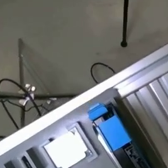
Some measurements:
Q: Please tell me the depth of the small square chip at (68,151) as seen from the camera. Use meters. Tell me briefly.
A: Estimated at 0.348 metres.
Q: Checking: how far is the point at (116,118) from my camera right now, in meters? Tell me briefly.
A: Close to 0.206 metres.
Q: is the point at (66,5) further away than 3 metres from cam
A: No
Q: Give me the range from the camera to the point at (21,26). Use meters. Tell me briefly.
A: 1.279 metres or so.
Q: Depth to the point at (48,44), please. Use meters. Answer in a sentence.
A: I'd say 1.247 metres.
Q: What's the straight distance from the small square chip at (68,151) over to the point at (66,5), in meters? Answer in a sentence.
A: I get 1.026 metres.
